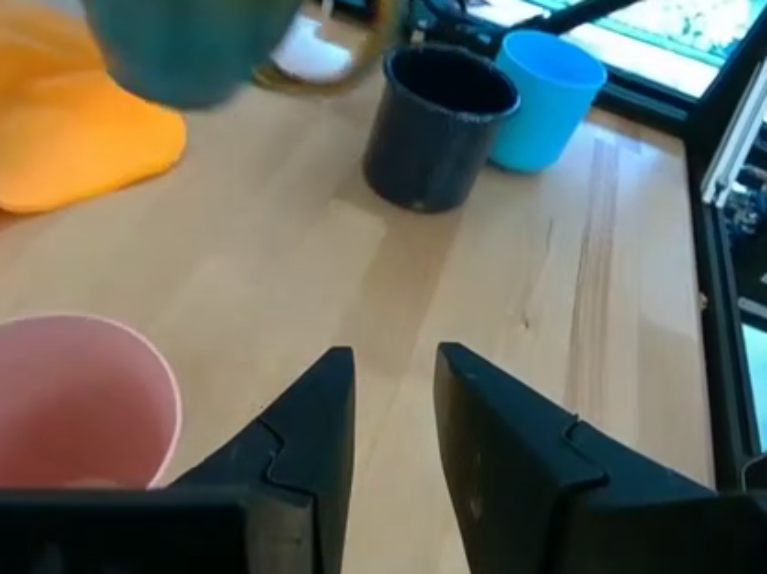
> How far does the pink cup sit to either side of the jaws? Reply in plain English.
0.116 metres left to line up with the pink cup.
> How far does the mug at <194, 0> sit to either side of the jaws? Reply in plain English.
0.059 metres left to line up with the mug at <194, 0>.
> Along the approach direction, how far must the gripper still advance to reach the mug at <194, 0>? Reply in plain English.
Roughly 0.139 metres ahead of the tips.
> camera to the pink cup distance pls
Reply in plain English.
Roughly 0.223 metres from the viewpoint.
